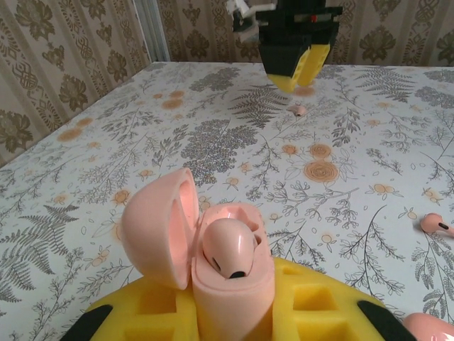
(1) What is the distance between the camera and the earbud located at [229, 243]?
Solution: About 6 cm
(2) Please tell me the depth of the salmon-pink charging case located at [163, 227] as seen from the camera.
Solution: About 6 cm
